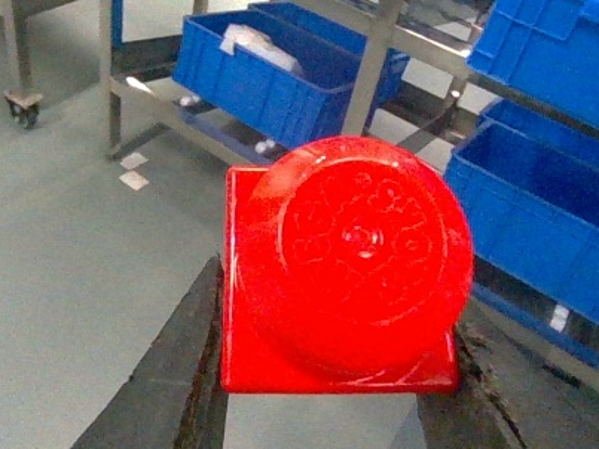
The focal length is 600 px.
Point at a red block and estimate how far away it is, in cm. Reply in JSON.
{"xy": [348, 263], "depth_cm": 7.1}
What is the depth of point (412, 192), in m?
0.075
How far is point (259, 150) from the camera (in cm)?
132.1
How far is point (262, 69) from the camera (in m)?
1.310
